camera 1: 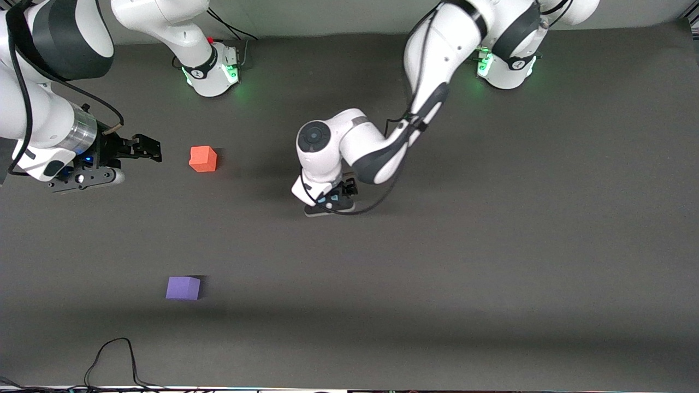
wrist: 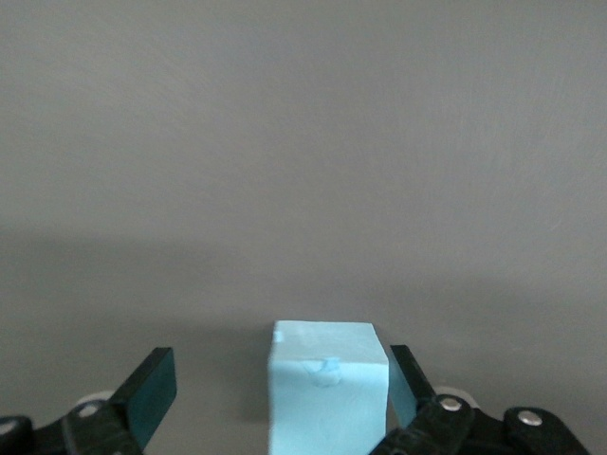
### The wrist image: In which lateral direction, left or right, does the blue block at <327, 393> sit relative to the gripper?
That's right.

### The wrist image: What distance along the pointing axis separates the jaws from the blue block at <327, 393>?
Something like 1.8 centimetres.

